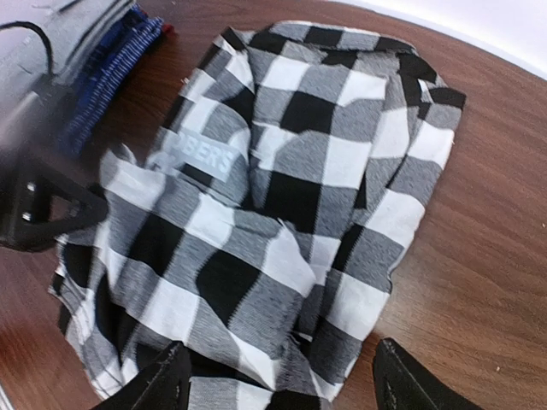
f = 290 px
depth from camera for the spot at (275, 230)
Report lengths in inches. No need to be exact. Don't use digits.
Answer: Eight inches.
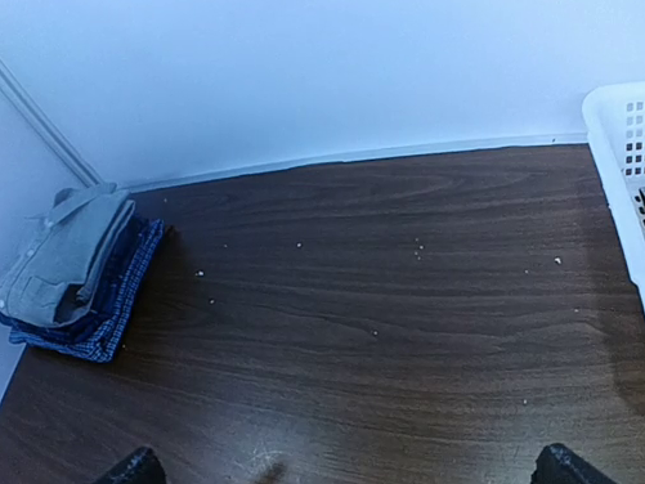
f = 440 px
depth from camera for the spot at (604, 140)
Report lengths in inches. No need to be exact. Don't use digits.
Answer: Eleven inches.
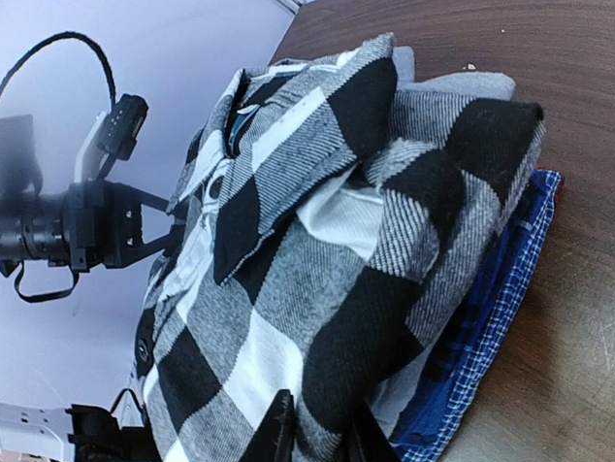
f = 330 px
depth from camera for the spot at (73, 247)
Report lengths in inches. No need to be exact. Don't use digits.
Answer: Seven inches.
